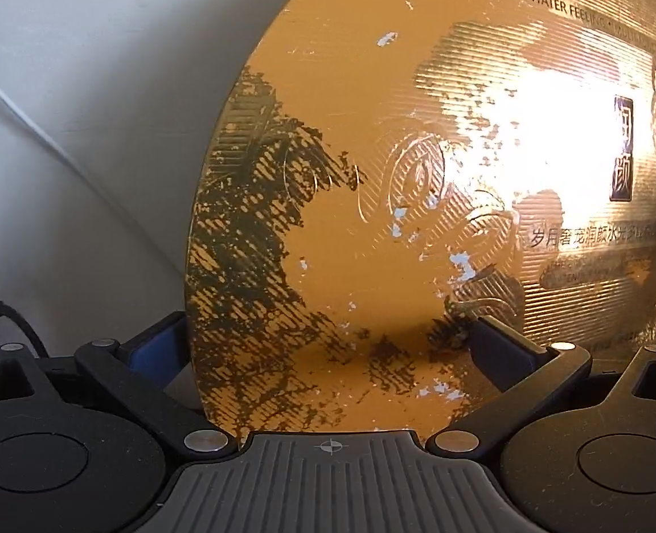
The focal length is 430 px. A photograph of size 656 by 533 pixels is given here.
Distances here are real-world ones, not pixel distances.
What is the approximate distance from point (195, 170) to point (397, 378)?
4.93 inches

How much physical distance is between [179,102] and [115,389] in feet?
0.437

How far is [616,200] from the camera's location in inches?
5.76

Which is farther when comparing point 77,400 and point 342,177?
point 342,177

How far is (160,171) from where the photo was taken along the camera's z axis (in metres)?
0.180

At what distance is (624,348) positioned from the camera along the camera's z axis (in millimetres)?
170

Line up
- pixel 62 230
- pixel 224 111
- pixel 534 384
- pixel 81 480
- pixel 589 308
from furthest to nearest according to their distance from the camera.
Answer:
pixel 62 230, pixel 589 308, pixel 224 111, pixel 534 384, pixel 81 480

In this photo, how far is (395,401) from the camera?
0.448 ft

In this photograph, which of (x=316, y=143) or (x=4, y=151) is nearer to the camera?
(x=316, y=143)

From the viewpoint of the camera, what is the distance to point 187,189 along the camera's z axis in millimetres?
188

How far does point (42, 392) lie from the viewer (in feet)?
0.227

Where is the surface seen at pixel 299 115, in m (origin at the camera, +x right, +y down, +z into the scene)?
(-0.008, -0.040, 0.107)

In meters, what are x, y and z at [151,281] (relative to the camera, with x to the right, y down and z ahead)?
(-0.091, 0.009, 0.207)

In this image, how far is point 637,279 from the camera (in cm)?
16.2

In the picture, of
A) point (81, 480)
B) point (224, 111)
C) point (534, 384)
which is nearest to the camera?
point (81, 480)

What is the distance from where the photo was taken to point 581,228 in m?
0.143

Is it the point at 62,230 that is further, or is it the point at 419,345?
the point at 62,230

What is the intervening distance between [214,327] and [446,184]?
0.261ft

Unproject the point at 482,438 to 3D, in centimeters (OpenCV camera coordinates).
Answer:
(2.6, 3.0, 6.5)

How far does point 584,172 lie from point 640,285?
0.074m

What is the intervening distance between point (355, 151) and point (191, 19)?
10.3 centimetres

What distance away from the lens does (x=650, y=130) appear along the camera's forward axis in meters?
0.146

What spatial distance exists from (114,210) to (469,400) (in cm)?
17.4
